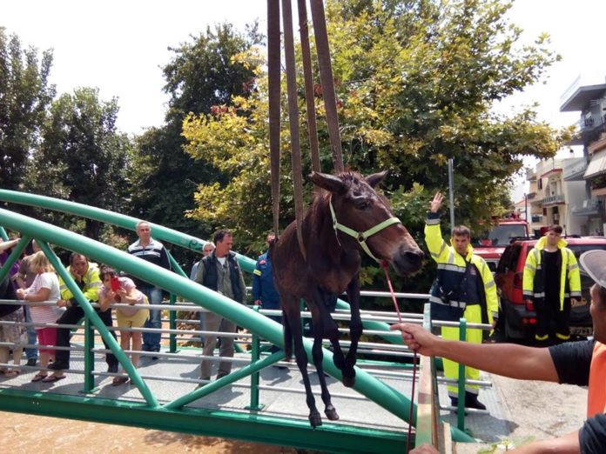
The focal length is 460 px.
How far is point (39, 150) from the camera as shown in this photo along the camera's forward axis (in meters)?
18.4

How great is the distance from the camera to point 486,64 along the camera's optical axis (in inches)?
322

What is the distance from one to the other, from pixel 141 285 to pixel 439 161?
15.5ft

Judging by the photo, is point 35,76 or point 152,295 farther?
point 35,76

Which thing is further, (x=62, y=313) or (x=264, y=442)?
(x=62, y=313)

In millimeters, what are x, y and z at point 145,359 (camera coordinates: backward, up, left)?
(-5863, -1684, 1993)

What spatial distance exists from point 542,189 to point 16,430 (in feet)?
189

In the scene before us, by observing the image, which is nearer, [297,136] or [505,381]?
[297,136]

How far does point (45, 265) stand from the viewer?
16.4 ft

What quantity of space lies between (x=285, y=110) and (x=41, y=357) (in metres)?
4.91

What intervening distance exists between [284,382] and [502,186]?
6095 millimetres

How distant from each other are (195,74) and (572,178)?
3299cm

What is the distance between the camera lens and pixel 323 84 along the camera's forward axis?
2.08m

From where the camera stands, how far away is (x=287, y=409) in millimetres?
3955

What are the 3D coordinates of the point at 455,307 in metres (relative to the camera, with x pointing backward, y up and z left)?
(-4.70, -0.82, -1.55)

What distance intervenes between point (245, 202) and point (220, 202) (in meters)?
0.83

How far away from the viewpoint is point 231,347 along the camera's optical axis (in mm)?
4668

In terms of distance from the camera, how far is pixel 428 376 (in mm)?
2104

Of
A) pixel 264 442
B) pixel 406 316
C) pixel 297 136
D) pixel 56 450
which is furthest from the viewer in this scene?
pixel 56 450

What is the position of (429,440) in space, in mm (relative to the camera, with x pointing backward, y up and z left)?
(-1460, -675, -400)

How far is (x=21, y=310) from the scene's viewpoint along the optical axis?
18.1 feet

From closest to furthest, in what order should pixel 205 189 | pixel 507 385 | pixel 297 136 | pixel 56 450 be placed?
pixel 297 136 < pixel 507 385 < pixel 56 450 < pixel 205 189

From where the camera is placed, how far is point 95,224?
1980 centimetres
